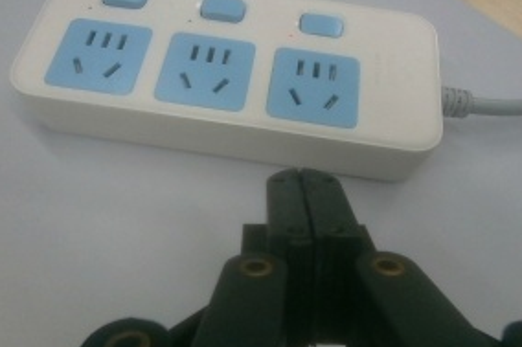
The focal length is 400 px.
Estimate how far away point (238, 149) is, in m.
0.165
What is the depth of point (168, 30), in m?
0.163
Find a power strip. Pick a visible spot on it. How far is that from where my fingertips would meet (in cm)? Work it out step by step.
Where the fingertips would meet: at (295, 199), depth ≈ 11.2 cm
Power strip: at (289, 79), depth ≈ 15.7 cm
Ahead = object depth - fingertip depth = 15.7 - 11.2 = 4.5 cm
Right of the fingertips ≈ 0.1 cm
Down from the fingertips ≈ -4.4 cm
Straight-line distance = sqrt(ahead^2 + right^2 + down^2) = sqrt(4.5^2 + 0.1^2 + (-4.4)^2) = 6.3 cm
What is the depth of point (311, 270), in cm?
8.0
